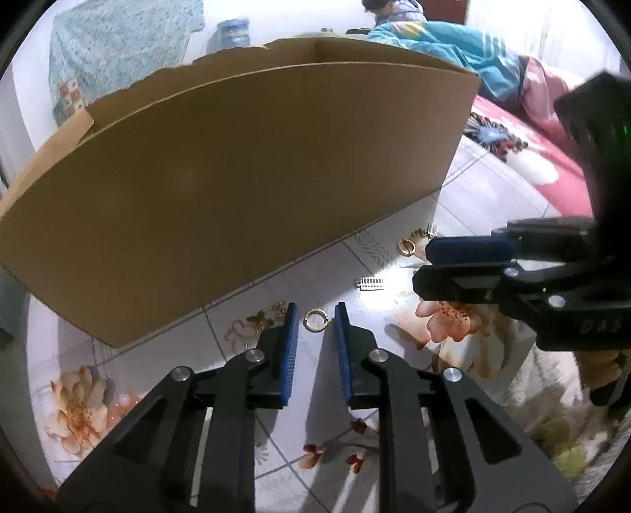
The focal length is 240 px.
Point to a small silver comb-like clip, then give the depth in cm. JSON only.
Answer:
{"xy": [370, 282], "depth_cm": 14.5}

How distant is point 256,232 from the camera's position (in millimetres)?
113

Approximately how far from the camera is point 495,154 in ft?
0.805

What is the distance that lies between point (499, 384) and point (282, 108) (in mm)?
181

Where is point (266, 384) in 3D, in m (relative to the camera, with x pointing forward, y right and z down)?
(0.067, -0.016, 0.042)

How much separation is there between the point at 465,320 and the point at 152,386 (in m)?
0.194

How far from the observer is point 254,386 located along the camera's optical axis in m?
0.066

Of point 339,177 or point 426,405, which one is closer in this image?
point 426,405

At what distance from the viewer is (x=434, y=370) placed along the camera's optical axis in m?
0.111

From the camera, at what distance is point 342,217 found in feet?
0.481

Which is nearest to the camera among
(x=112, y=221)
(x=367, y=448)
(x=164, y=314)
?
(x=112, y=221)

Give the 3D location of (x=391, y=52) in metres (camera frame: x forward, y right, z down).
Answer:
(0.162, 0.070, -0.187)

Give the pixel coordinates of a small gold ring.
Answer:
[315,319]

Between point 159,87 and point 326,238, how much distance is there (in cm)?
24.0

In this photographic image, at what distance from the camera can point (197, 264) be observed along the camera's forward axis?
0.105m

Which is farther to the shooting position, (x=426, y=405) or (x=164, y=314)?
(x=164, y=314)

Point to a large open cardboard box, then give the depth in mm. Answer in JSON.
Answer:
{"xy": [236, 177], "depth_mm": 84}

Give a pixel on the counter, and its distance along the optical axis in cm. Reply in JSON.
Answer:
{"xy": [245, 292], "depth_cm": 14.0}

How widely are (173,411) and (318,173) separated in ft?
0.352

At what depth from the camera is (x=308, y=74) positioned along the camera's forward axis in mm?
65

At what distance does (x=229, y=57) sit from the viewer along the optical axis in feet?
0.629
